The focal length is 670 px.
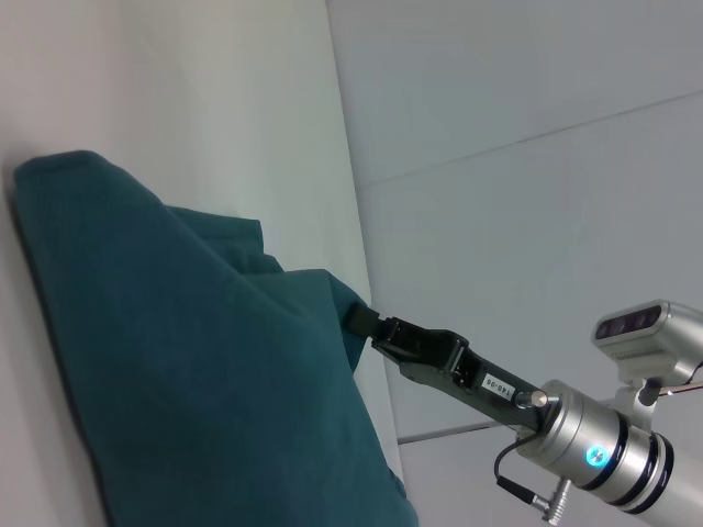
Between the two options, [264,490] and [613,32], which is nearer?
[264,490]

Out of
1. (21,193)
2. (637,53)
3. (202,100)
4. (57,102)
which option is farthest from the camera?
(637,53)

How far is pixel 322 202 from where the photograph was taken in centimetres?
75.5

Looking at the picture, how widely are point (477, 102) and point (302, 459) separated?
30.14 inches

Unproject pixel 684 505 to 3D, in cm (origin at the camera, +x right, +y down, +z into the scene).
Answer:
(21.7, 15.2, 43.0)

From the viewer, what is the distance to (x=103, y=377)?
0.828 feet

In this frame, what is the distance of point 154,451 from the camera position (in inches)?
10.02

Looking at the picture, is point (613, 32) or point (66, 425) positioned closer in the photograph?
point (66, 425)

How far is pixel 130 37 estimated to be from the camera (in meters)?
0.385

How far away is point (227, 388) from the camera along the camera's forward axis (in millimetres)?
263

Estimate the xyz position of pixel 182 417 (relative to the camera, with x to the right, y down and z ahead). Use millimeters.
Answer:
(-61, 57, 254)

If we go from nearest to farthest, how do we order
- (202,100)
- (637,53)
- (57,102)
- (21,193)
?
(21,193)
(57,102)
(202,100)
(637,53)

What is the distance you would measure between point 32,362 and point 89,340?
20mm

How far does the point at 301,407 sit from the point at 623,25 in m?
0.816

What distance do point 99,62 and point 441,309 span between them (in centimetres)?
61.1

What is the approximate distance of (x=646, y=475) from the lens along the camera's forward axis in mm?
432

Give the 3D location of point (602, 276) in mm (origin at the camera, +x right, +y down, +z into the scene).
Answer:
(311, 10, 810)

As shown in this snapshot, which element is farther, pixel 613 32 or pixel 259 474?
pixel 613 32

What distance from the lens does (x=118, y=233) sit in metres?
0.258

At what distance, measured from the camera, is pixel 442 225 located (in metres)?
0.912

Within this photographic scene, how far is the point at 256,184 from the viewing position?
541 millimetres

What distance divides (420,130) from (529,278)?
0.277 meters

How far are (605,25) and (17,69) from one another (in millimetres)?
826
